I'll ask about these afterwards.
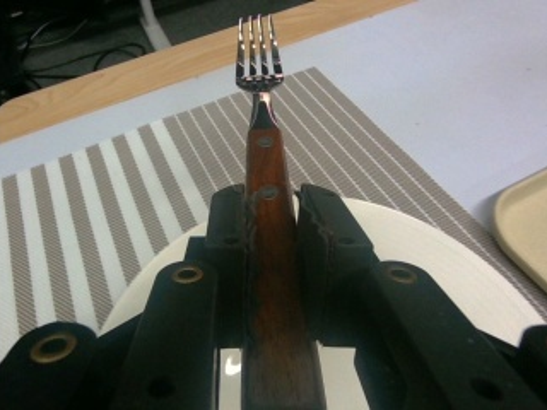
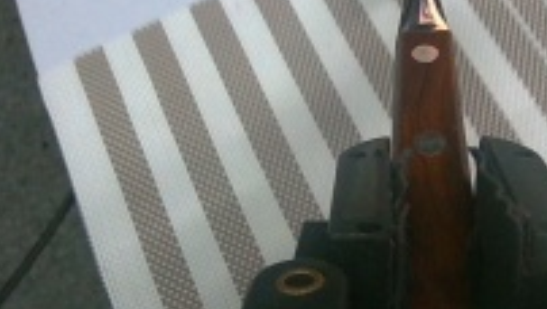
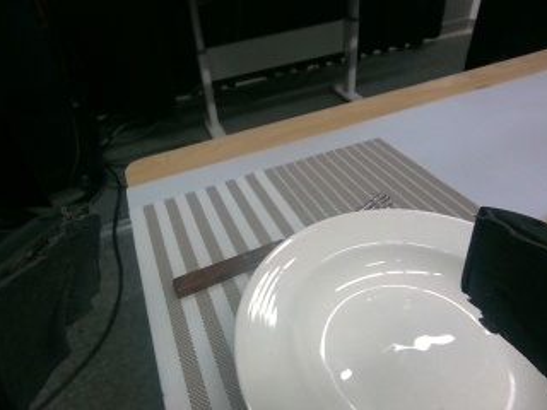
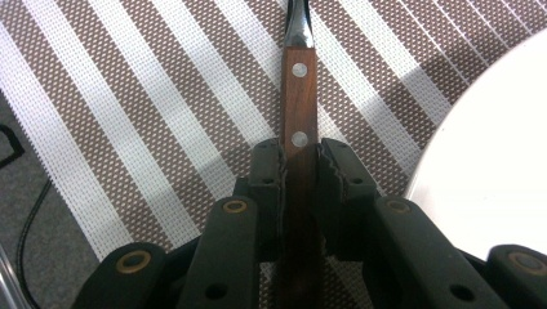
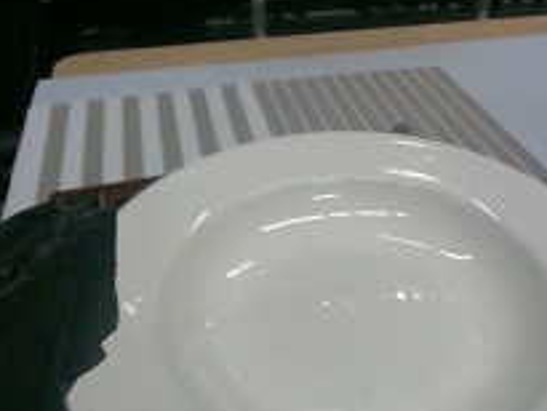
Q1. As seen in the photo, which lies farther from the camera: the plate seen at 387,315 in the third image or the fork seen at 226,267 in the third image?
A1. the fork

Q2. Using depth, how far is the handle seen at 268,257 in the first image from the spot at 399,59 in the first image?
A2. 12.7 inches

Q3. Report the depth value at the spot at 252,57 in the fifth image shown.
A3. 20.4 inches

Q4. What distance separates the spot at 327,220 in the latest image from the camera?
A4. 11.0 inches

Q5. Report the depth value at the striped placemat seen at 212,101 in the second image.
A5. 8.3 inches

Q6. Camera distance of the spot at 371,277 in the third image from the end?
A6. 10.9 inches

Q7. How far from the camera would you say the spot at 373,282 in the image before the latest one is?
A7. 2.8 inches

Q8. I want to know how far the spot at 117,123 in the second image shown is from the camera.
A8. 8.5 inches

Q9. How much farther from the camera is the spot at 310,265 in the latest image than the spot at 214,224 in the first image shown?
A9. 6.9 inches

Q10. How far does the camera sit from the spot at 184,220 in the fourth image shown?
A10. 4.2 inches

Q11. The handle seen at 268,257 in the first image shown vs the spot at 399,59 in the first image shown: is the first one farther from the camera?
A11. no

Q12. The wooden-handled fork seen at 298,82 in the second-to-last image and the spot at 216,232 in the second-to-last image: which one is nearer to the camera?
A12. the spot at 216,232 in the second-to-last image

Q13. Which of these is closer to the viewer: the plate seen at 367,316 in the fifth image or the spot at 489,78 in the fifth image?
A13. the plate seen at 367,316 in the fifth image

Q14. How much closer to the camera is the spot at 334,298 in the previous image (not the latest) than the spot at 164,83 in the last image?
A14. 12.9 inches

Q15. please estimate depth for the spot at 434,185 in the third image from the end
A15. 14.9 inches

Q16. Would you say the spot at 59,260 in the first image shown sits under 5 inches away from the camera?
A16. no

